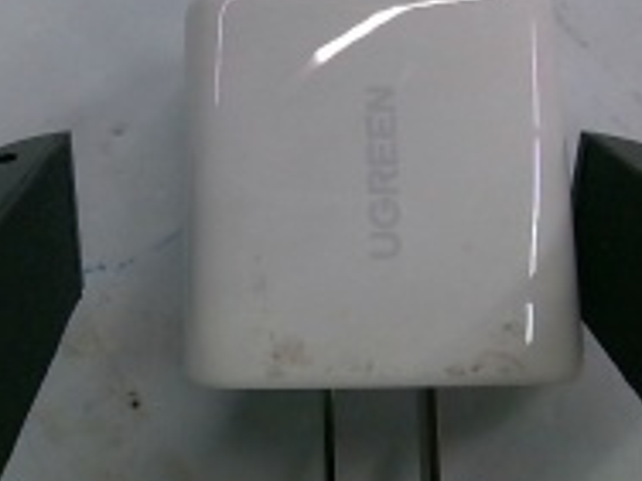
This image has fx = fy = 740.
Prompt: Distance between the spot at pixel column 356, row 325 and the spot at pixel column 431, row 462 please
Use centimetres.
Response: 3.2 cm

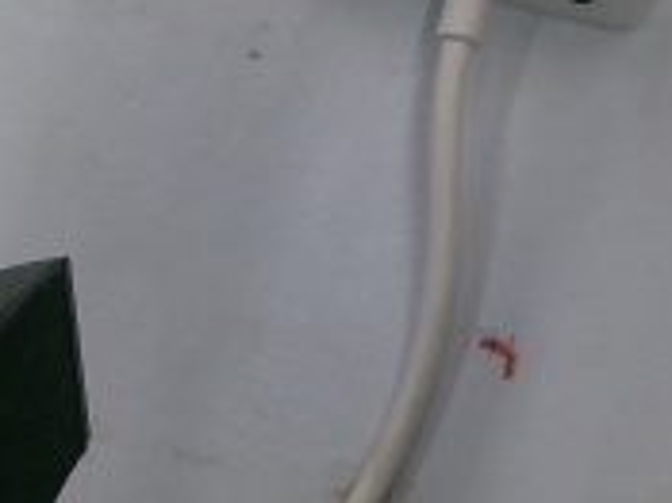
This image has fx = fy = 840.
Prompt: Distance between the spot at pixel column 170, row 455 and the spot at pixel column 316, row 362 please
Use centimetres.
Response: 4.1 cm

